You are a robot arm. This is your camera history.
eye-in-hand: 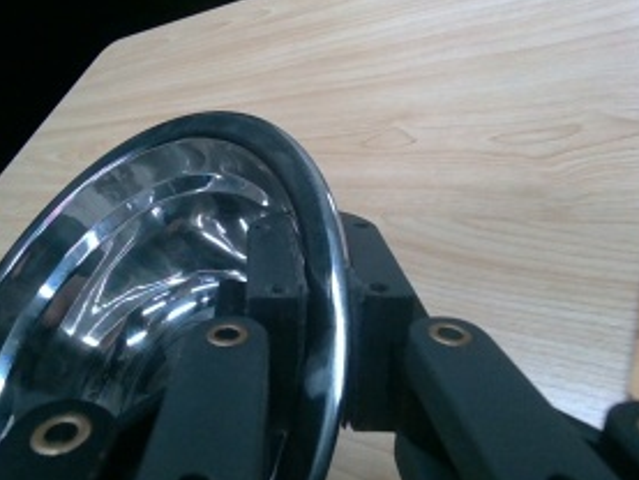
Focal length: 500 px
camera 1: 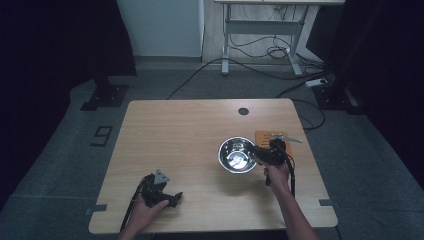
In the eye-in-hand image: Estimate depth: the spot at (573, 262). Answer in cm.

19.4

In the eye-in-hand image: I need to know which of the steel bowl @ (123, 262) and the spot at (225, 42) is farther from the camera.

spot at (225, 42)

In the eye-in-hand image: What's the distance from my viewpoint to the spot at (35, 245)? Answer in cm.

17.4

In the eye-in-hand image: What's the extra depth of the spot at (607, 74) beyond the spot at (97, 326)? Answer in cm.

6.8

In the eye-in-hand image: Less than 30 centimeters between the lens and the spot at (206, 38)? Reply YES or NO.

NO.

